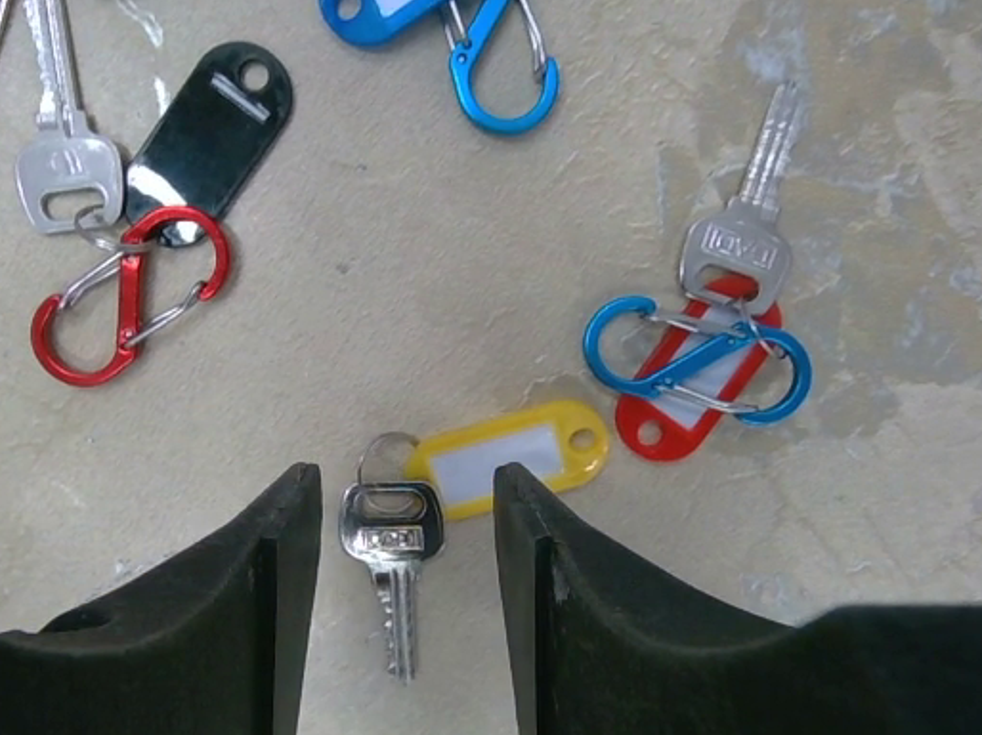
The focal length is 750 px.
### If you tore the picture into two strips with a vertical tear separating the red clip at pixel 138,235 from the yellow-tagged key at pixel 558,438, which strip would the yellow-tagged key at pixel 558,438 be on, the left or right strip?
right

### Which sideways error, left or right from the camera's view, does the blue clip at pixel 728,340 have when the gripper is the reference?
right

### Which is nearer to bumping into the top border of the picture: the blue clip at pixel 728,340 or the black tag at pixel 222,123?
the black tag

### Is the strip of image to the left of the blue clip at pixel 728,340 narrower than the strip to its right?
no

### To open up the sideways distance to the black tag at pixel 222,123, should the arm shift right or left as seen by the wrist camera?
right

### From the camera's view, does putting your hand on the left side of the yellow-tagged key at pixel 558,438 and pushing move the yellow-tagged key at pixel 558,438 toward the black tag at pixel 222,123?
no

